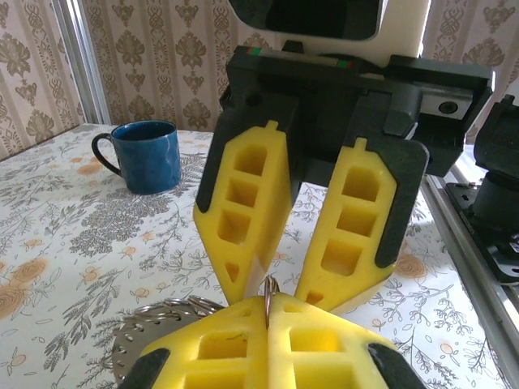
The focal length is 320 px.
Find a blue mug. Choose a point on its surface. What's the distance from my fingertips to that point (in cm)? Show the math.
Where the fingertips would meet: pixel (268, 310), depth ≈ 9.4 cm
Blue mug: pixel (144, 145), depth ≈ 40.9 cm
Forward = object depth - fingertip depth = 40.9 - 9.4 = 31.5 cm
Right of the fingertips ≈ -15.4 cm
Down from the fingertips ≈ -9.9 cm
Total distance = √(forward² + right² + down²) = √(31.5² + (-15.4)² + (-9.9)²) = 36.4 cm
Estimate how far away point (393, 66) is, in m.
0.11
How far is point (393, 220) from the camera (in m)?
0.10
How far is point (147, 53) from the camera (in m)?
0.68
